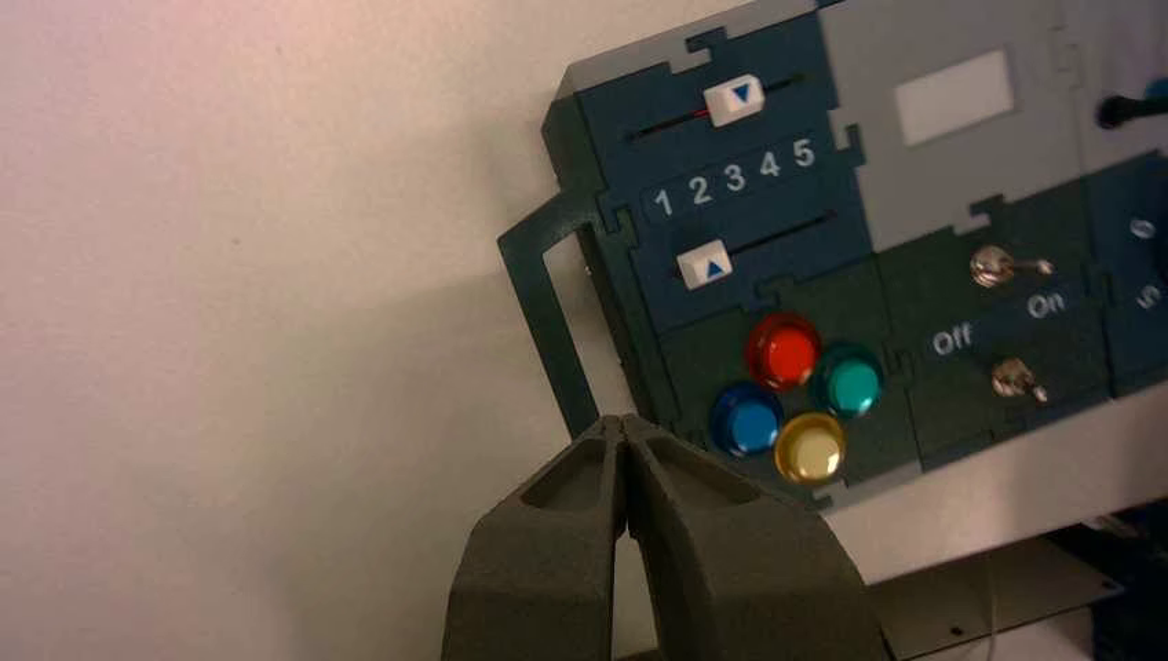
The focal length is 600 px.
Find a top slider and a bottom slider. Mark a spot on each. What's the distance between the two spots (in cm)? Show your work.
Top slider: pixel (732, 97), depth ≈ 21.4 cm
Bottom slider: pixel (703, 263), depth ≈ 22.6 cm
Offset in the image plane ≈ 5.9 cm
Depth offset = 22.6 - 21.4 = 1.2 cm
Straight-line distance = √(offset in the image plane² + depth offset²) = √(5.9² + 1.2²) = 6.0 cm
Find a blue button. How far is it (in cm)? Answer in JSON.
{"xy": [747, 420], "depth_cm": 24.8}
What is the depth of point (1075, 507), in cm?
39.3
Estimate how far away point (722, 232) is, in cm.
23.9
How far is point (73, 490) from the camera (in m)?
0.32
